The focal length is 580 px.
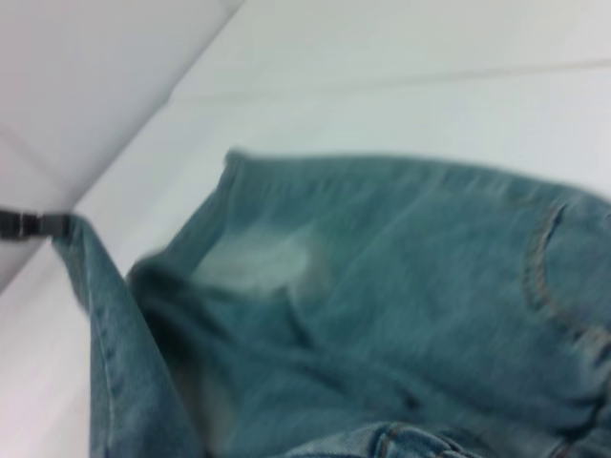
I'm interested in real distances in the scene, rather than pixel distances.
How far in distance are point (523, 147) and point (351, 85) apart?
0.244 metres

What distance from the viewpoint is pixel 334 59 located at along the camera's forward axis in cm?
65.9

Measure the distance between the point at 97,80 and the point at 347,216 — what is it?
59.8 centimetres

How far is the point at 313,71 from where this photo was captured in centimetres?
67.4

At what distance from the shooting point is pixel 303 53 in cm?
72.2

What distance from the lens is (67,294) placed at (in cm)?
68.6

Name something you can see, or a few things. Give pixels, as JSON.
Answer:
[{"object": "lifted denim", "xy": [125, 354]}]

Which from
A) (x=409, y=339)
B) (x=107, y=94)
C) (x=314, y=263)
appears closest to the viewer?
(x=409, y=339)

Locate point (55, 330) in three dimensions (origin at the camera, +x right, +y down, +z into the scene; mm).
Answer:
(-282, 111, 642)

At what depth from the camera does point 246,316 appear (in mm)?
436

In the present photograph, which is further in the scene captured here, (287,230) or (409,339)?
(287,230)

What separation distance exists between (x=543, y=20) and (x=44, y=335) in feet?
1.942

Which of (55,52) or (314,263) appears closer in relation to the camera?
(314,263)

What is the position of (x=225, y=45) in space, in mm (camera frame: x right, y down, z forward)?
(-138, -296, 931)

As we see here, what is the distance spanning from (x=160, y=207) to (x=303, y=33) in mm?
296

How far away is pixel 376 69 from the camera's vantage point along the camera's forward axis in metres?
0.586

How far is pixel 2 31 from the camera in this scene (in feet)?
2.591

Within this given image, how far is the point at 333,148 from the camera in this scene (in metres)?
0.541
